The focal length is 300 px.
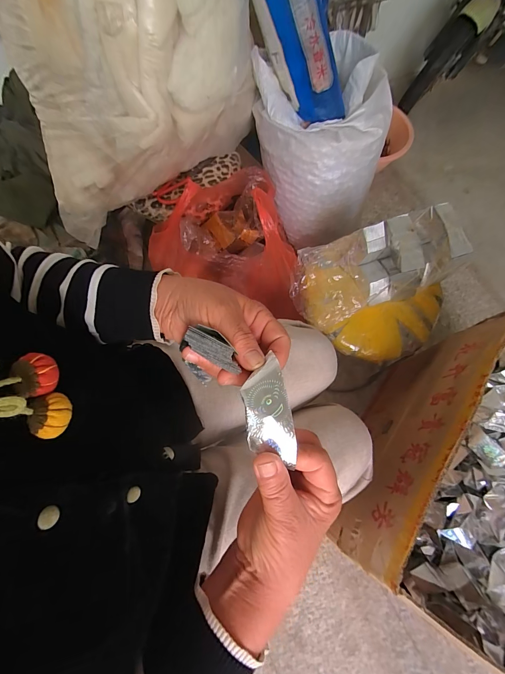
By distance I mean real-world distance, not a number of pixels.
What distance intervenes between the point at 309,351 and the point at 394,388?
0.441m

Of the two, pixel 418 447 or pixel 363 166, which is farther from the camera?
pixel 363 166

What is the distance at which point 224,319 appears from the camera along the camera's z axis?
0.804ft

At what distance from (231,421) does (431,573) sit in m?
0.349

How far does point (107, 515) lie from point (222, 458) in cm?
23.2

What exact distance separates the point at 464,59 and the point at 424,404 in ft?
4.684

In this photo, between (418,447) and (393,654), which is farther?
(393,654)

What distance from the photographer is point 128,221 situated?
998 millimetres

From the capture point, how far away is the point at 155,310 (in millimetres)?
287

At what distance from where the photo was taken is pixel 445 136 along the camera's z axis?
1.240 meters

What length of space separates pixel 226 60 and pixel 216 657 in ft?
2.433

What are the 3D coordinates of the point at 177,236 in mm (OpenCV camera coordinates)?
(-151, -204, 609)

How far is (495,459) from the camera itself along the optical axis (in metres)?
0.491

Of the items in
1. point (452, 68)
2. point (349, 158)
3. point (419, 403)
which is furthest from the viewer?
point (452, 68)

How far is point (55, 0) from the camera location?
15.38 inches

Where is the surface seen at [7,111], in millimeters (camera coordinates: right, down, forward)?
(-640, -589, 783)

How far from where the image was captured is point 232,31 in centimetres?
46.8

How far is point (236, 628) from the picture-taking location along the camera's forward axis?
0.734ft

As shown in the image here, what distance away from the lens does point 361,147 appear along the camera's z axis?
0.638 meters

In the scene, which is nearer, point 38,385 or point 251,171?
point 38,385

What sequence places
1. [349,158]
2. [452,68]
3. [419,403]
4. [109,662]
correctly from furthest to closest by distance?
[452,68] → [349,158] → [419,403] → [109,662]

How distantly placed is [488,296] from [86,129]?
1.226 metres

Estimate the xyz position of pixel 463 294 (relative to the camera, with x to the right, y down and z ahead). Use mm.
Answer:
(712, -143, 1021)
